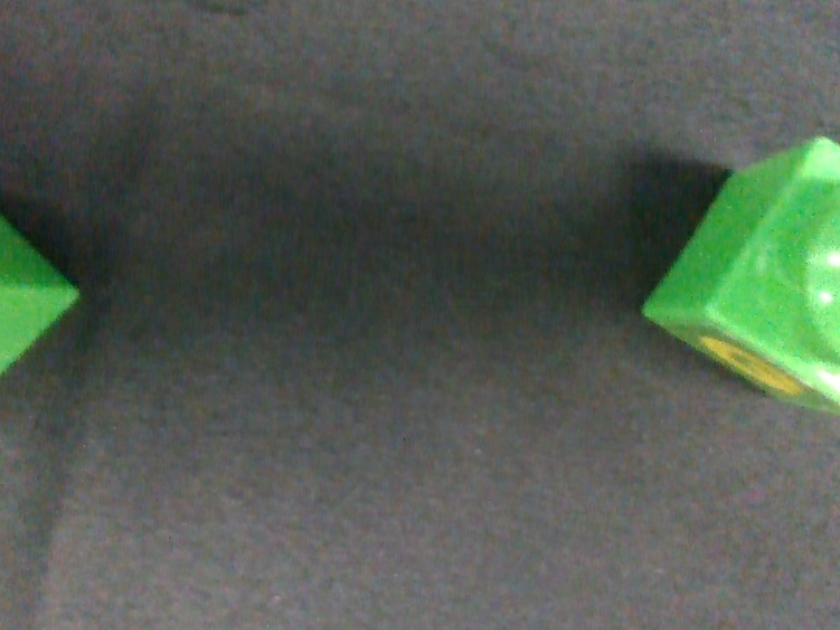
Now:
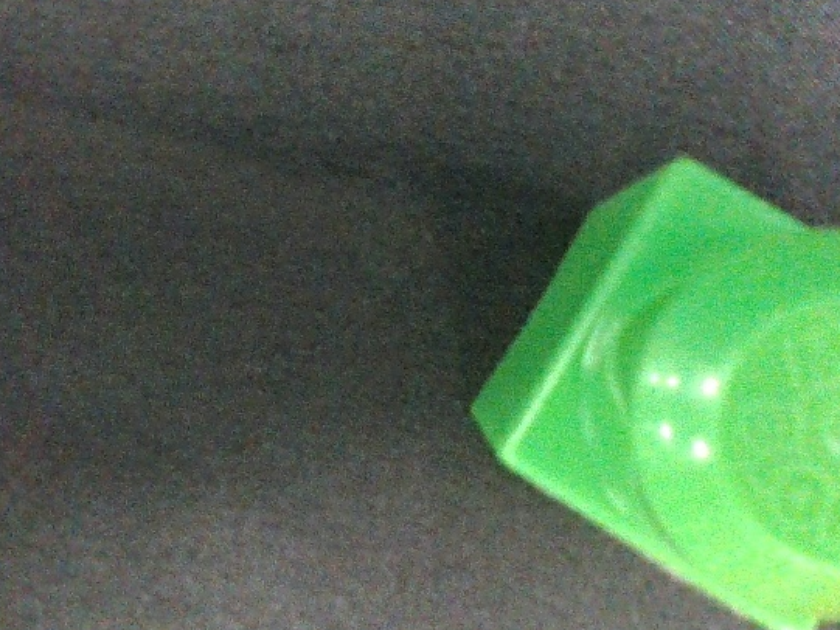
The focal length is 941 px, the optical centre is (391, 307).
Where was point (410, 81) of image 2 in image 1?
[606, 84]
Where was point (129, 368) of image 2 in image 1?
[402, 277]
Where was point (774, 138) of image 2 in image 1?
out of view
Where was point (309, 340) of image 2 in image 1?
[528, 262]
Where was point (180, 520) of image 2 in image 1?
[434, 383]
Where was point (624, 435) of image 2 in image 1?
[792, 295]
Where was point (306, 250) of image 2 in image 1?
[528, 199]
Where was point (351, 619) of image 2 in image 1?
[551, 456]
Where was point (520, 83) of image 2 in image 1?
[683, 87]
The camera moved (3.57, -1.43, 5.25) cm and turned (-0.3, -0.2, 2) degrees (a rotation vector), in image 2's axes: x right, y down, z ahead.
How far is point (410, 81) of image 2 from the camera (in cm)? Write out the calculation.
In image 1: (606, 84)
Lens distortion: small
Corrected for the turn = (606, 84) rotated by (0.3, 0.2, -2) degrees = (602, 71)
Parallax in x = 602 − 410 = 192 px
Pixels from centre = 602 − 391 = 211 px
Depth = (focal length × move right − pixels from centre × move ahead) ÷ parallax = (941 × 3.57 − 211 × 5.25) ÷ 192 = (3359.37 − 1107.75) ÷ 192 = 2251.62 ÷ 192 = 11.7 cm
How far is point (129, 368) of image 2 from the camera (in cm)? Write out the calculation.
In image 1: (402, 277)
Lens distortion: small
Corrected for the turn = (402, 277) rotated by (0.3, 0.2, -2) degrees = (404, 272)
Parallax in x = 404 − 129 = 275 px
Pixels from centre = 404 − 391 = 13 px
Depth = (focal length × move right − pixels from centre × move ahead) ÷ parallax = (941 × 3.57 − 13 × 5.25) ÷ 275 = (3359.37 − 68.25) ÷ 275 = 3291.12 ÷ 275 = 12.0 cm
